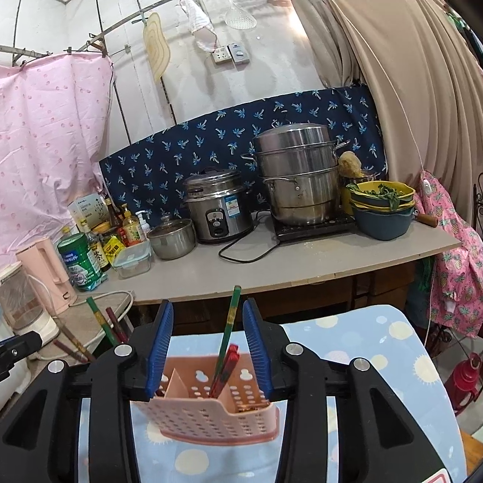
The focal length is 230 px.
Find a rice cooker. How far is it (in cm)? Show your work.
Position in the image: (215, 198)
Opposite edges: (190, 215), (246, 194)
Span in pixels = √((246 − 190)² + (215 − 194)²) = 60 px
Physical span ≈ 22.9 cm
Distance = focal length × physical span ÷ span in pixels = 230 × 22.9 ÷ 60 = 87.8 cm
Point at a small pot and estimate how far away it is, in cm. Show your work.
Position in the image: (172, 239)
Opposite edges: (151, 246), (193, 226)
Span in pixels = √((193 − 151)² + (246 − 226)²) = 47 px
Physical span ≈ 17.6 cm
Distance = focal length × physical span ÷ span in pixels = 230 × 17.6 ÷ 47 = 86.1 cm
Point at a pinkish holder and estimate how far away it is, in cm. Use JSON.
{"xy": [186, 415], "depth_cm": 21.7}
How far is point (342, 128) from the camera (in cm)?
80.8
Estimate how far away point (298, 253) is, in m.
0.656
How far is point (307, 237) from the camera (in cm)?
71.8
